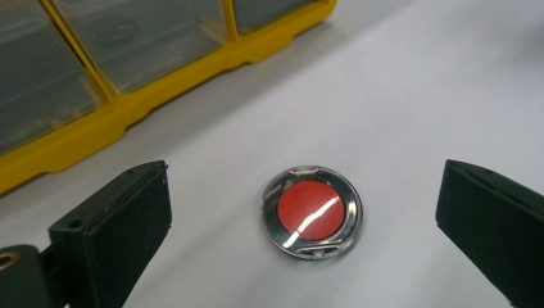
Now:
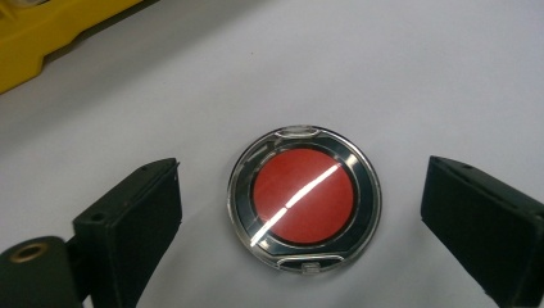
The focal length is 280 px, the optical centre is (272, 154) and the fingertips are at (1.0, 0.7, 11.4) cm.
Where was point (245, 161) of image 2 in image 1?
[271, 190]
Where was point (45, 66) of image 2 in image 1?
[126, 132]
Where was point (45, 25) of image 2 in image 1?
[132, 105]
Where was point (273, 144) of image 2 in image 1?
[289, 178]
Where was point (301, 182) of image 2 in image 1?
[309, 202]
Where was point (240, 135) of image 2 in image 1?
[266, 174]
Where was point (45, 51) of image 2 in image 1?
[128, 123]
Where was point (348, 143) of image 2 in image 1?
[339, 176]
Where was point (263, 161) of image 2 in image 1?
[283, 189]
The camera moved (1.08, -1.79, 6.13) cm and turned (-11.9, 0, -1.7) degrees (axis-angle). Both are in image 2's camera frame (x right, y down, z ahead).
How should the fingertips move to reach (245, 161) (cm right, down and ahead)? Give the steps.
In image 1: (271, 190)
Lens distortion: small
With the camera's turn undone = (271, 190) rotated by (11.9, 0, 1.7) degrees = (271, 132)
Parallax in y = 132 − 161 = -29 px
Pixels from centre = 132 − 154 = -22 px
Depth = (focal length × move down − pixels from centre × move ahead) ÷ parallax = (280 × (-1.79) − (-22) × 6.13) ÷ (-29) = (-501.2 − (-134.86)) ÷ (-29) = -366.34 ÷ (-29) = 12.6 cm
Right of the camera = (x − centre x) × depth ÷ focal length = (245 − 272) × 12.6 ÷ 280 = -1.2 cm
Down from the camera = (y − centre y) × depth ÷ focal length = (161 − 154) × 12.6 ÷ 280 = 0.3 cm
Offset = (right, down, depth) − fingertips = (-1.2, 0.3, 12.6) − (1.0, 0.7, 11.4) = (-2.2, -0.4, 1.2) cm
Between the fingers? maybe
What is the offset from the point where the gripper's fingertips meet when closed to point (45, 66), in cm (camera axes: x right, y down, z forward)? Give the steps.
In image 1: (126, 132)
Lens distortion: small
With the camera's turn undone = (126, 132) rotated by (11.9, 0, 1.7) degrees = (122, 67)
Parallax in x = 122 − 45 = 77 px
Pixels from centre = 122 − 272 = -150 px
Depth = (focal length × move right − pixels from centre × move ahead) ÷ parallax = (280 × 1.08 − (-150) × 6.13) ÷ 77 = (302.4 − (-919.5)) ÷ 77 = 1221.9 ÷ 77 = 15.9 cm
Right of the camera ≈ -13.1 cm
Down from the camera ≈ -5.0 cm
Offset = (right, down, depth) − fingertips = (-13.1, -5.0, 15.9) − (1.0, 0.7, 11.4) = (-14.1, -5.7, 4.5) cm
Between the fingers? no
